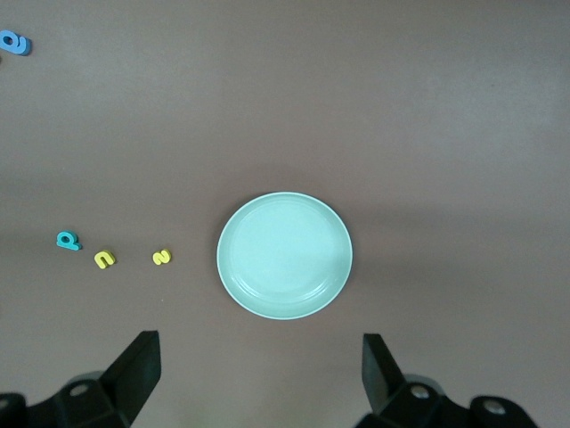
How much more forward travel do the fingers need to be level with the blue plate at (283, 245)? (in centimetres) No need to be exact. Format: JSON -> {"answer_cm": 36}
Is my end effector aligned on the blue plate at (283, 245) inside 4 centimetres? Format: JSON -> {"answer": true}
